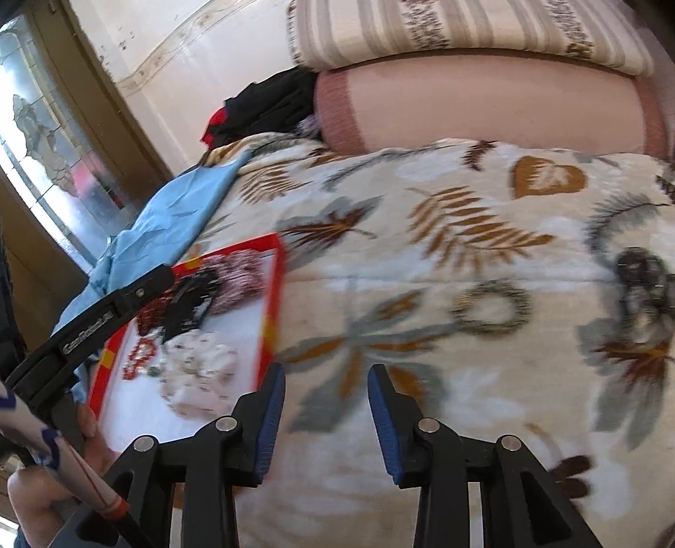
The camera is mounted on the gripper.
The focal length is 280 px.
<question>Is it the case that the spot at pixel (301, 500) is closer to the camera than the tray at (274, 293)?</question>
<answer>yes</answer>
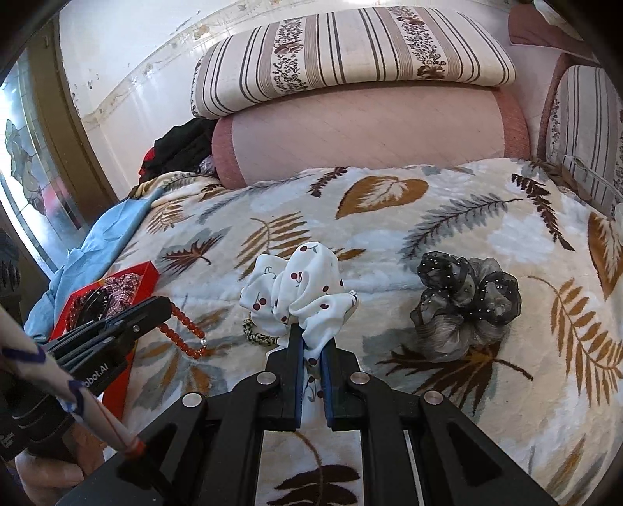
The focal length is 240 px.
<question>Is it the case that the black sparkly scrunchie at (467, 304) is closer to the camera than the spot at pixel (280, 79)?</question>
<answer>yes</answer>
